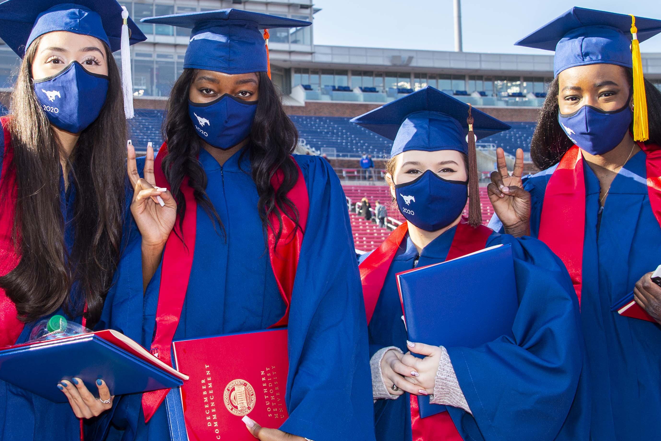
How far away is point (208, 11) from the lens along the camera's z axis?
269cm

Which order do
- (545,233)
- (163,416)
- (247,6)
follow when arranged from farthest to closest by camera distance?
(247,6) → (545,233) → (163,416)

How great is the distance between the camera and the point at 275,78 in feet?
119

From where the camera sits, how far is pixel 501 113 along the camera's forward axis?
127 ft

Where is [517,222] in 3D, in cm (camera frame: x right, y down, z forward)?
(67, 1, 301)

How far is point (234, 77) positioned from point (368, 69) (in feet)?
120

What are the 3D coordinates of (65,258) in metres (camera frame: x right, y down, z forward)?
(-0.75, 0.11, 2.31)

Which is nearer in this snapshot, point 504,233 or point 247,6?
point 504,233

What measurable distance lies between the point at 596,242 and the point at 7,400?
1.89m

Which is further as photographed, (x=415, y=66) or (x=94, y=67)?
(x=415, y=66)

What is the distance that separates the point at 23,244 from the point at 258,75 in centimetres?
91

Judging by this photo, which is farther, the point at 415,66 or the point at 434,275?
the point at 415,66

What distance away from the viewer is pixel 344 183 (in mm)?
28994

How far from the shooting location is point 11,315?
2182 millimetres

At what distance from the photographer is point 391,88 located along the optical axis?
128ft

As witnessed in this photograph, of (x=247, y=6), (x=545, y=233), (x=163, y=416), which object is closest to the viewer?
(x=163, y=416)

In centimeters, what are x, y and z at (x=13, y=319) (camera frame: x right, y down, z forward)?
(-85, 27, 219)

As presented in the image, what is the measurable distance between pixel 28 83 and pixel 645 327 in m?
2.07

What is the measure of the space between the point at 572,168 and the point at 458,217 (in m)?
0.43

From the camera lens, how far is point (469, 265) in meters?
2.34

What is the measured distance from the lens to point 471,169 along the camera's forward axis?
2947 mm

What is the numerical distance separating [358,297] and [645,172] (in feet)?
3.74

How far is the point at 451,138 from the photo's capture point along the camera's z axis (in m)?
2.88
